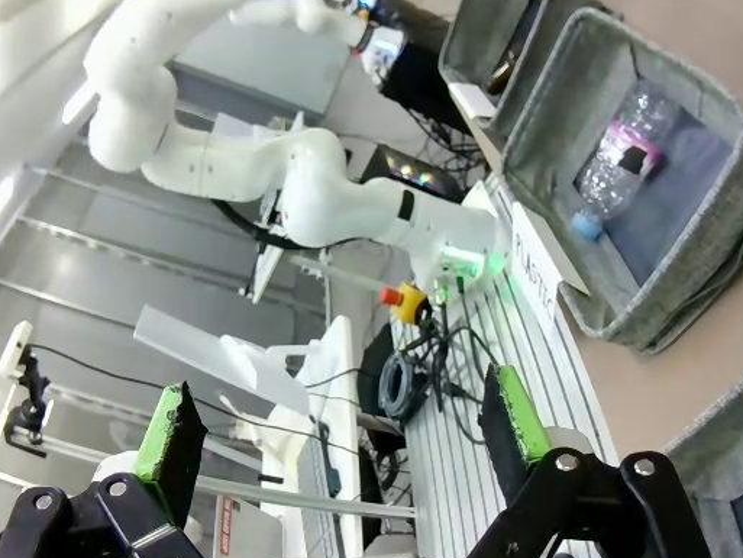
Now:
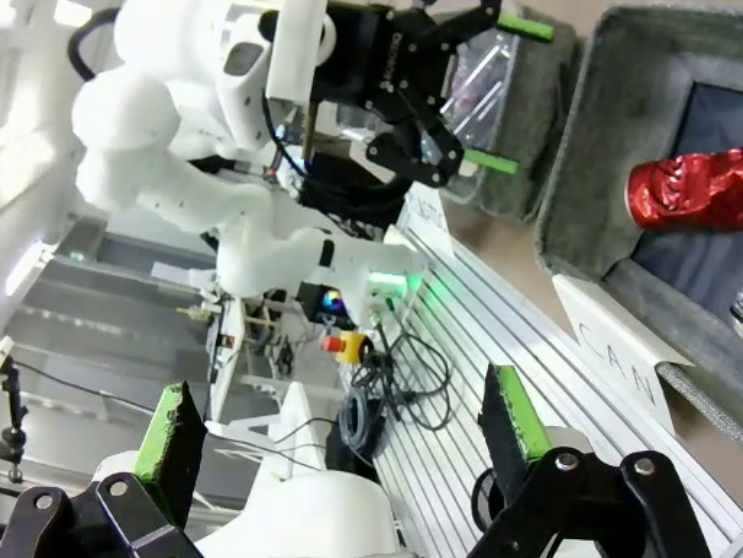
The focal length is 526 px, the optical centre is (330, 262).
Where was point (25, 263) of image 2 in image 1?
[86, 89]
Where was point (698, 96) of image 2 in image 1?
out of view
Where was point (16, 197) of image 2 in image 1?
[81, 29]
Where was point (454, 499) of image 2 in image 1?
[473, 523]
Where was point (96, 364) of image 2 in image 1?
[146, 204]
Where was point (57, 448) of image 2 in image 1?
[96, 292]
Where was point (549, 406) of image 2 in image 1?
hidden
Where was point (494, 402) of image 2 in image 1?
on the gripper
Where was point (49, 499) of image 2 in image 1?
on the gripper
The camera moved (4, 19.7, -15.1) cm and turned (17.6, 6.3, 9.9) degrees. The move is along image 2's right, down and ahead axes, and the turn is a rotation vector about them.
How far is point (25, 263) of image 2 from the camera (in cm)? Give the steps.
In image 1: (86, 89)
Lens distortion: too large to triangulate
Estimated depth ≈ 416.0 cm
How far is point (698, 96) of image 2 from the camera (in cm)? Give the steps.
In image 1: out of view, so can't triangulate
Estimated depth ≈ 33.8 cm
